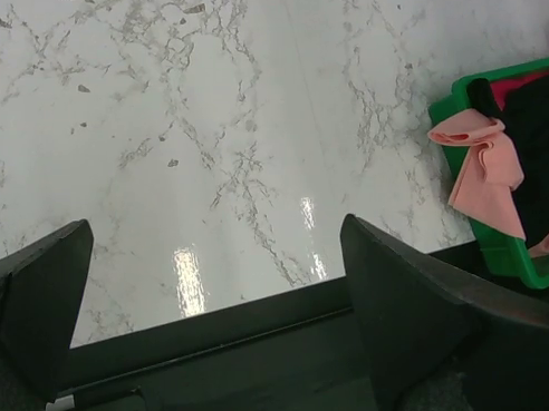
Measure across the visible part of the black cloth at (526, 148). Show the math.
Actual size ~ 18.9 cm
Edges: (519, 89), (539, 241)
Size in pixels = sqrt((539 - 519)**2 + (241 - 89)**2) = 153 px
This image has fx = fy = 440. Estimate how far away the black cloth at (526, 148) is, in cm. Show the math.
Depth = focal length * actual size / size in pixels = 440 * 18.9 / 153 = 54.4 cm
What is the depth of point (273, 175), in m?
0.44
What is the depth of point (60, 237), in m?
0.12
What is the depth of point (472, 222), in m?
0.53
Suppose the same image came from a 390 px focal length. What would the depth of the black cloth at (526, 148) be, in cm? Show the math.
Depth = focal length * actual size / size in pixels = 390 * 18.9 / 153 = 48.2 cm
